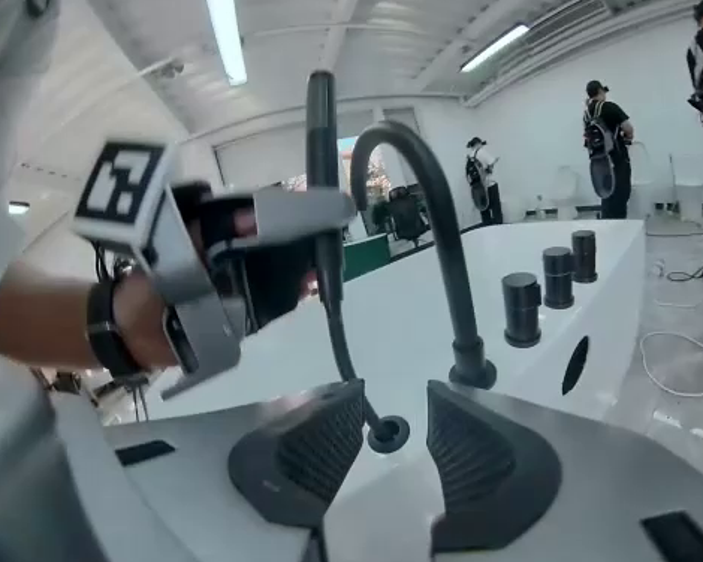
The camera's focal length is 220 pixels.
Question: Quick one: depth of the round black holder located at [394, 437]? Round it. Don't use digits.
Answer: twenty-two centimetres

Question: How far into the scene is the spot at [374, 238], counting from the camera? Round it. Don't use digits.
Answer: two hundred ninety-three centimetres

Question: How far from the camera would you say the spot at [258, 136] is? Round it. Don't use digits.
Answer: three hundred eight centimetres

